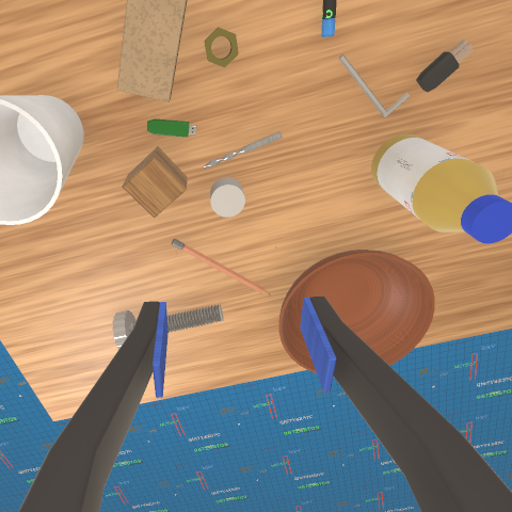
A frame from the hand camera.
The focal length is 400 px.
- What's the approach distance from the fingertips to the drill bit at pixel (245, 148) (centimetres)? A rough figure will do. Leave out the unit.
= 25
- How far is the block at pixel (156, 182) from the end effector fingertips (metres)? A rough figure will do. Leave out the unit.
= 0.22
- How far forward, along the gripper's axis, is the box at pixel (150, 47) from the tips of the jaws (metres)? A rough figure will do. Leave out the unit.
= 0.24
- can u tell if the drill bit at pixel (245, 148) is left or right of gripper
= right
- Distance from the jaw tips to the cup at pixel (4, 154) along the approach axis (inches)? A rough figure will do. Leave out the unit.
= 9
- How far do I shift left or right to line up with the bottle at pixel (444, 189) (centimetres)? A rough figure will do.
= right: 16
